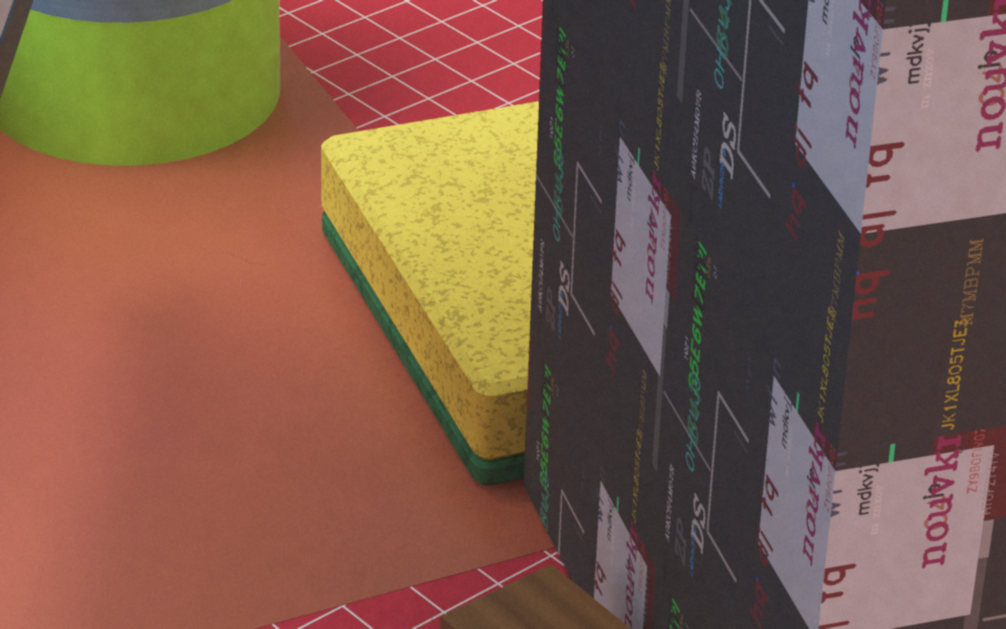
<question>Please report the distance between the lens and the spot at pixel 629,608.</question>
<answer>~61.3 cm</answer>
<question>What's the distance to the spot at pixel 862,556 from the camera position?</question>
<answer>~50.5 cm</answer>
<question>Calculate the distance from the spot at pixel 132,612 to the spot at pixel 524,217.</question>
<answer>~13.9 cm</answer>
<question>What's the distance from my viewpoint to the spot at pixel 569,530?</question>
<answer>~64.6 cm</answer>
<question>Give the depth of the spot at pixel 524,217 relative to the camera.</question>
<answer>~71.8 cm</answer>
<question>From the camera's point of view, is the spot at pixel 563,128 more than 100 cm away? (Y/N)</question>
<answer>N</answer>
